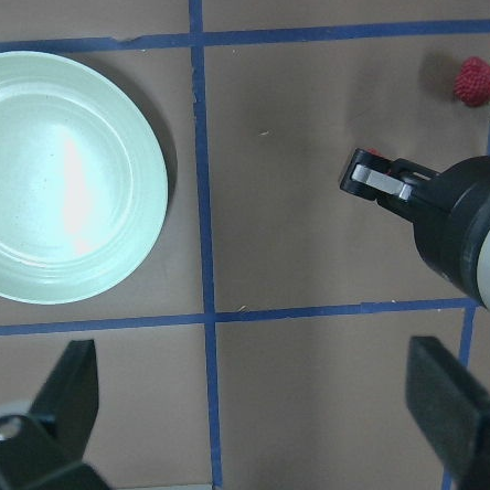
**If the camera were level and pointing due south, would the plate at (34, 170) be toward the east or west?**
East.

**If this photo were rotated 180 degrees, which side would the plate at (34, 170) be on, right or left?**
Right.

